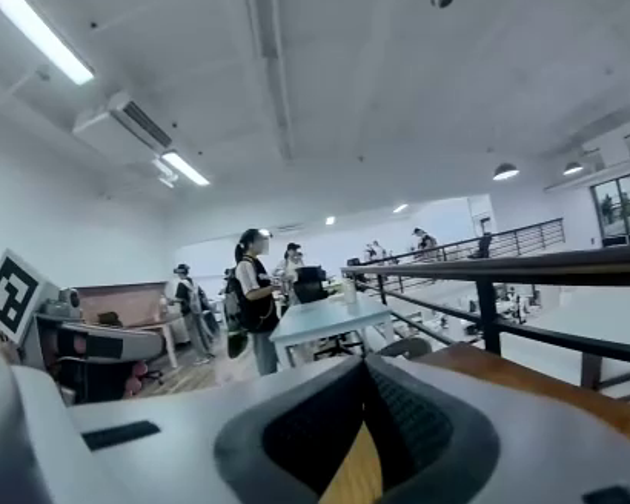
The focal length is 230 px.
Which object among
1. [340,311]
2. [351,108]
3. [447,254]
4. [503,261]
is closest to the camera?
[503,261]

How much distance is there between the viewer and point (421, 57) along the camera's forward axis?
2131 mm

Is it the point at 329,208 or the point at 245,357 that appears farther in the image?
the point at 329,208

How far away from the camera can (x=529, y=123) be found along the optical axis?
9.621 feet

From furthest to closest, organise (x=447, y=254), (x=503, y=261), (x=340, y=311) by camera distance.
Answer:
1. (x=447, y=254)
2. (x=340, y=311)
3. (x=503, y=261)

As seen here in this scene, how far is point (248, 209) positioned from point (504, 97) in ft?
16.469

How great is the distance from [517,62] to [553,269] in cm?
363.2

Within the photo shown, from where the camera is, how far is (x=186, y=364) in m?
3.353

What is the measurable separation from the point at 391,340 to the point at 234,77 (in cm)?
304.9

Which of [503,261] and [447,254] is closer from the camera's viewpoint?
[503,261]

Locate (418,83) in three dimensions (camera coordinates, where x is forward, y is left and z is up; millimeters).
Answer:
(2583, -1353, 2390)

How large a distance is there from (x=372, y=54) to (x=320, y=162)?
2.408 metres

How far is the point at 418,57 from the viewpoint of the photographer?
2134 mm

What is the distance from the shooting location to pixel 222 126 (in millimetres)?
3092

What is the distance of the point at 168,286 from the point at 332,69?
4.739 metres

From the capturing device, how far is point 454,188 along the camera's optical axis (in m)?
4.168

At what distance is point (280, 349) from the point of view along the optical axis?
141.9 centimetres

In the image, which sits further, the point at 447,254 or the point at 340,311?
the point at 447,254

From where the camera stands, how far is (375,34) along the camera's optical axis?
6.157ft

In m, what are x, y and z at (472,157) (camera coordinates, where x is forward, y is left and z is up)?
(4.191, -3.459, 2.158)

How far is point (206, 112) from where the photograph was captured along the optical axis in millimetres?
2752

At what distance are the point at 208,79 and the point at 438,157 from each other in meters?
4.364

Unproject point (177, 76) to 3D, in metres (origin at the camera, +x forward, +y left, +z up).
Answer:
(2.057, 1.580, 1.838)
